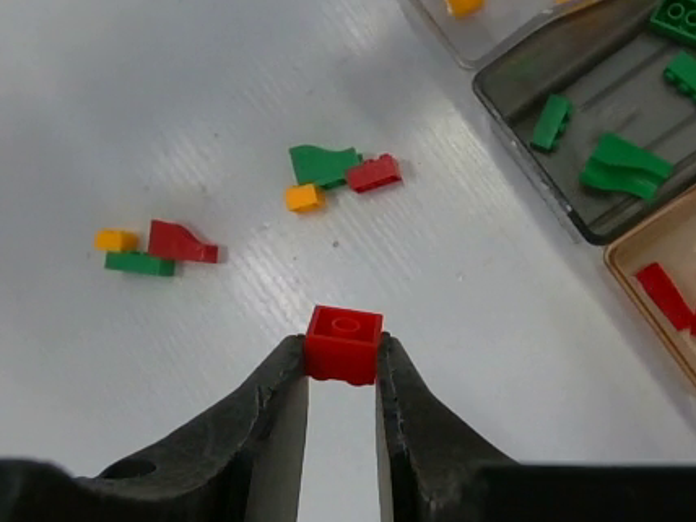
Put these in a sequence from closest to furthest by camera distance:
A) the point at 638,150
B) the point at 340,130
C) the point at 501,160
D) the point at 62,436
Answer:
the point at 638,150, the point at 501,160, the point at 340,130, the point at 62,436

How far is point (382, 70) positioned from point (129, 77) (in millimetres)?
142

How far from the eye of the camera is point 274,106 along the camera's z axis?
331mm

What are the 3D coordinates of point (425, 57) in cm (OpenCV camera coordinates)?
(3.8, -9.9, 31.2)

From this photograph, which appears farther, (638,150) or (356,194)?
(356,194)

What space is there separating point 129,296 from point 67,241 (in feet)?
0.17

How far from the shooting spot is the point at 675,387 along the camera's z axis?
27.7 cm

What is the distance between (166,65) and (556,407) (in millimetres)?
267

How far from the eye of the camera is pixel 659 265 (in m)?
0.26

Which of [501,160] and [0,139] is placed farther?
[0,139]

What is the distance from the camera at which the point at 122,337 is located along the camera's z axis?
0.35 meters

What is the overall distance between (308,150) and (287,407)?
0.22 m

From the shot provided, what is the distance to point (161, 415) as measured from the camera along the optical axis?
340 mm

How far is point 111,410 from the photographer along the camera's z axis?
0.35m

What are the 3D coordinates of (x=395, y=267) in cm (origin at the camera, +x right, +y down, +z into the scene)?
(2.4, 0.3, 31.1)

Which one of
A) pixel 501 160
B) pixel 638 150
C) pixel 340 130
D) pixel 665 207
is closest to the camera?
pixel 665 207

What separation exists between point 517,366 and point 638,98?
13.3 centimetres

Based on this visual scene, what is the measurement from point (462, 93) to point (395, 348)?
20.2 centimetres

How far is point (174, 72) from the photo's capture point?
347 mm

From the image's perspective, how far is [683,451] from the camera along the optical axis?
0.902 feet

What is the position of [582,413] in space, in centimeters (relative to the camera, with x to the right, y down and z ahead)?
(10.7, 7.0, 28.6)

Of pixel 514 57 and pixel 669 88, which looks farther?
pixel 669 88

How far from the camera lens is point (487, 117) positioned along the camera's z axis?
0.30m
